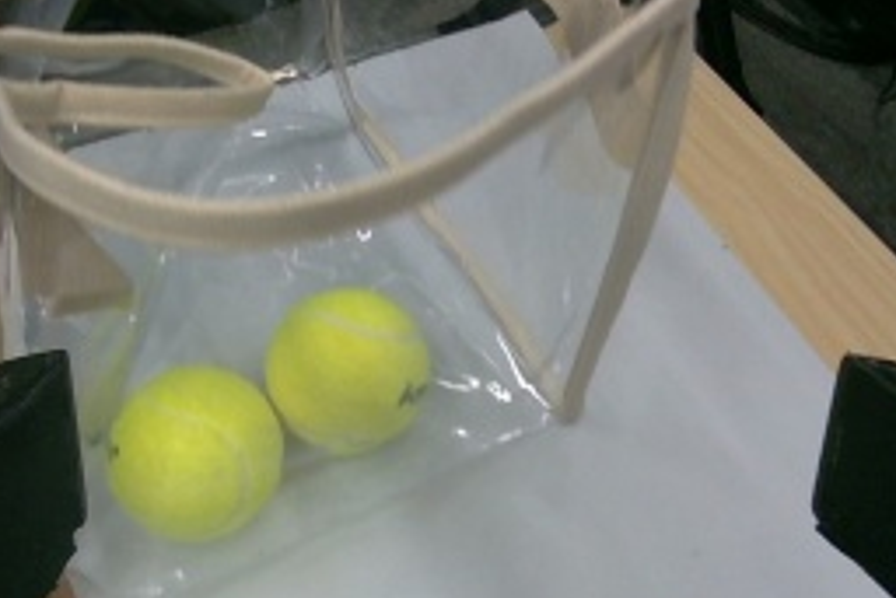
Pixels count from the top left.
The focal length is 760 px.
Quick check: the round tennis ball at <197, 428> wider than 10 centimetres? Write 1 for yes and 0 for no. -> 0
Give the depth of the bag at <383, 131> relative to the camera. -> approximately 0.42 metres
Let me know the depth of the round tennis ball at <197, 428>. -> approximately 0.27 metres
